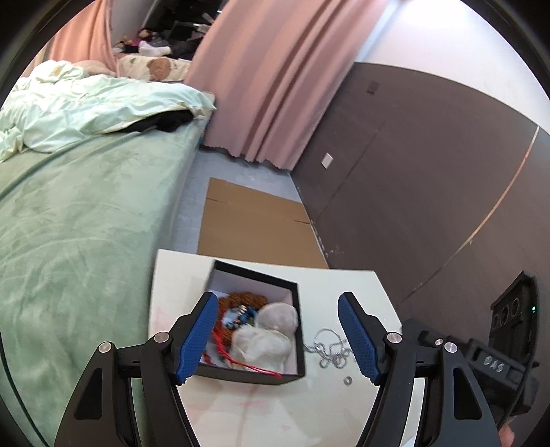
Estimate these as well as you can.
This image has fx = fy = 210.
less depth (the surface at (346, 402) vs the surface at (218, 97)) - the surface at (346, 402)
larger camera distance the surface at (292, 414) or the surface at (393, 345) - the surface at (292, 414)
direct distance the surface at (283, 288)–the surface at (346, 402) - 18.4 cm
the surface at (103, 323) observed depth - 15.5 cm
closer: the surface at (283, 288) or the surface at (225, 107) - the surface at (283, 288)
